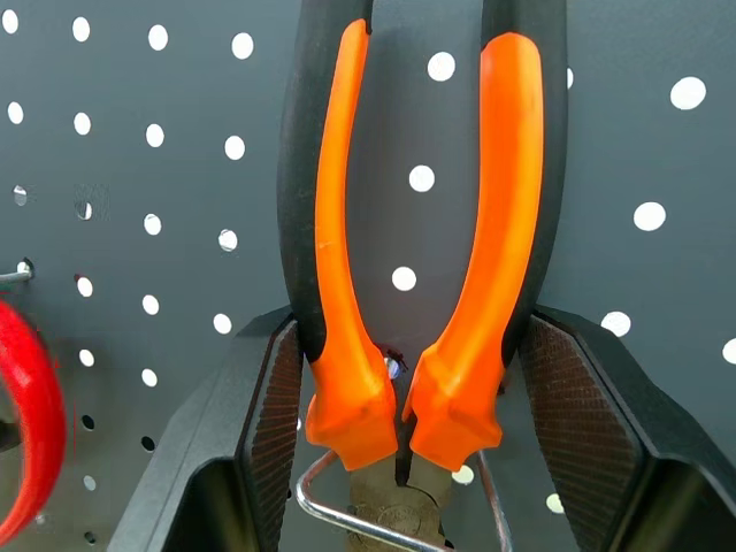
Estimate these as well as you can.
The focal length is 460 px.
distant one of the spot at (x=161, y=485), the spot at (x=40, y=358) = the spot at (x=40, y=358)
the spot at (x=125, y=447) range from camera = 145 millimeters
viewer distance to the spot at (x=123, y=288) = 131 millimeters
